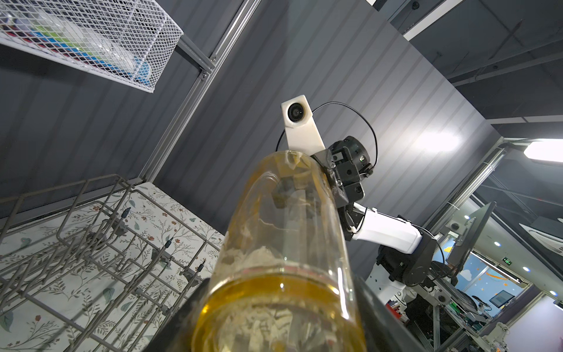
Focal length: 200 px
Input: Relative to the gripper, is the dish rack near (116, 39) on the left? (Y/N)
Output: Y
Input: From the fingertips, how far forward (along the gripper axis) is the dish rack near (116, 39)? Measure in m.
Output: 0.221
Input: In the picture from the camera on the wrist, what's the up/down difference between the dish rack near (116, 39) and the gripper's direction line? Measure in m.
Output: 0.118 up
